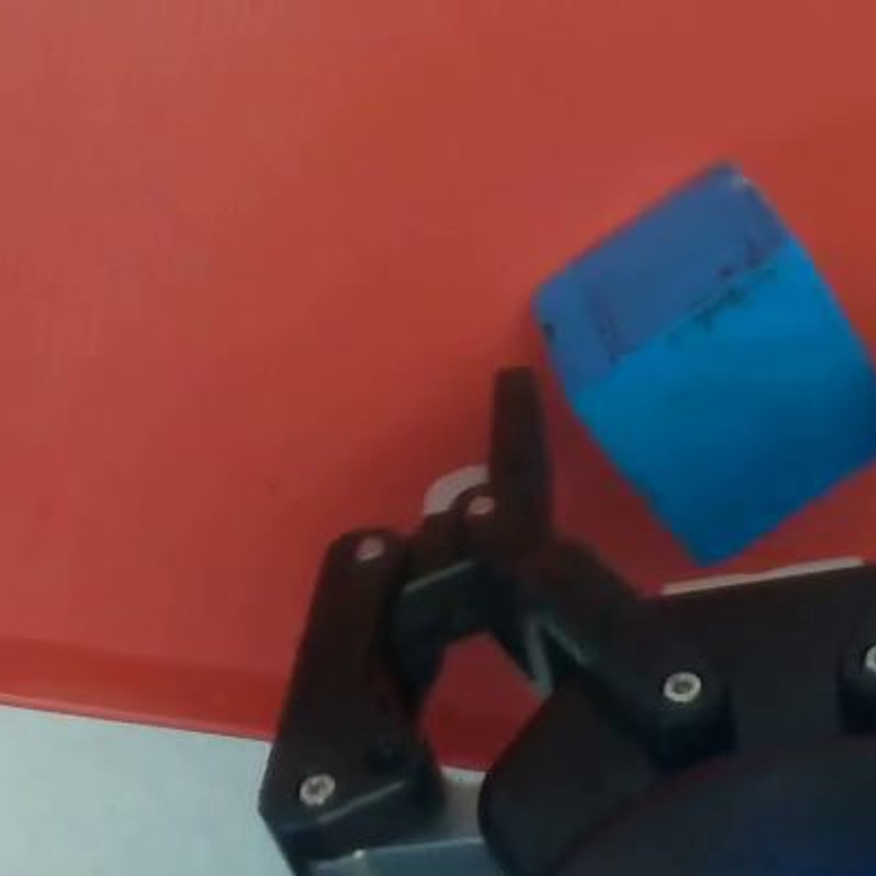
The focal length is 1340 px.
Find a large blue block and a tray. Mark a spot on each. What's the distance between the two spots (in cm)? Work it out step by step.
Large blue block: at (710, 360), depth ≈ 23.8 cm
Tray: at (182, 271), depth ≈ 26.6 cm
Offset across the image ≈ 10.2 cm
Depth offset = 26.6 − 23.8 = 2.8 cm
Distance = √(offset across the image² + depth offset²) = √(10.2² + 2.8²) = 10.6 cm
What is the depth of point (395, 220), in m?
0.27
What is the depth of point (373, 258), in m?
0.27
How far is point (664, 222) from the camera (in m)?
0.26
